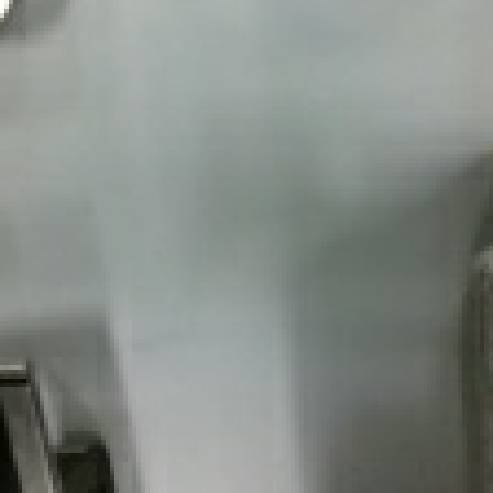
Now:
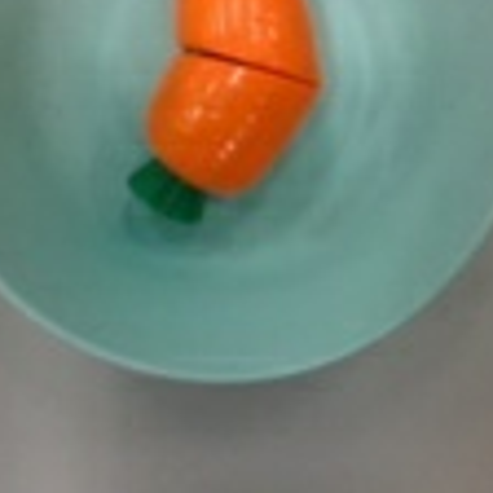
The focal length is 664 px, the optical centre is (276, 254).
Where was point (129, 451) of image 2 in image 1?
[268, 80]
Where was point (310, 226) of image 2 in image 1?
out of view
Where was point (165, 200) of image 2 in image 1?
out of view
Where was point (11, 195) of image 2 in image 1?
out of view
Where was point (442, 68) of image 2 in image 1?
out of view
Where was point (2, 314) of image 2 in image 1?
out of view
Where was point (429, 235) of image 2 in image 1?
out of view
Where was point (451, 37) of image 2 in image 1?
out of view
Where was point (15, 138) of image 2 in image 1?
out of view
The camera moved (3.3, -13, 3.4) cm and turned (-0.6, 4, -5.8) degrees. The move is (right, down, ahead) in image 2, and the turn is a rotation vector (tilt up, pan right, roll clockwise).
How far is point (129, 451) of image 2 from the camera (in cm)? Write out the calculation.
In image 1: (268, 80)
Lens distortion: small
With the camera's turn undone = (268, 80) rotated by (0.6, -4, 5.8) degrees = (240, 70)
Shift in y = 70 - 451 = -381 px
Pixels from centre = 70 - 254 = -184 px
Depth = (focal length * move down - pixels from centre * move ahead) / shift = (664 * (-13) - (-184) * 3.4) / (-381) = (-8632 - (-625.6)) / (-381) = -8006.4 / (-381) = 21.0 cm
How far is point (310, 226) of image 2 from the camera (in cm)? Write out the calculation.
In image 1: out of view, so can't triangulate
Depth by eye: about 18.9 cm
